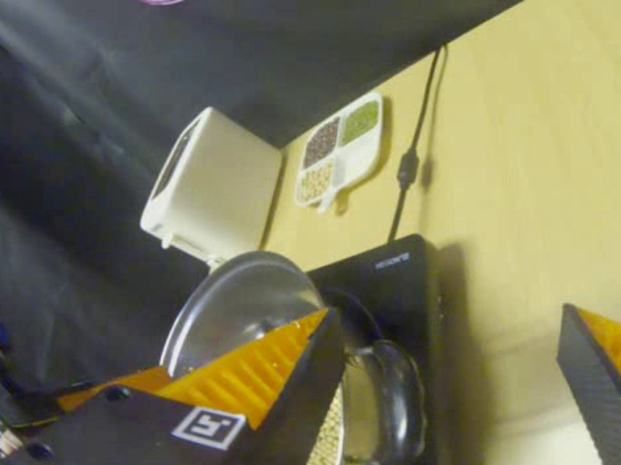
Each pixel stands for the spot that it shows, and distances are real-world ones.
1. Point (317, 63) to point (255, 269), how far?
roughly 399 mm
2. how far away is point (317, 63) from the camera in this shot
Depth: 583 mm.
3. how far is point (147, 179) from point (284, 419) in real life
Roughly 864 mm in a straight line.
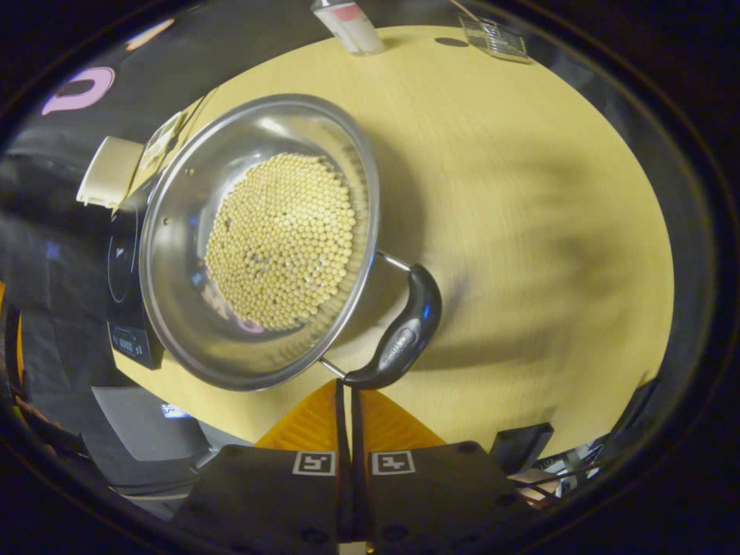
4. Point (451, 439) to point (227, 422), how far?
roughly 286 mm
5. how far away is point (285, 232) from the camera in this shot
Depth: 203 mm.
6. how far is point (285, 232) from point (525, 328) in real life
Roughly 216 mm in a straight line.
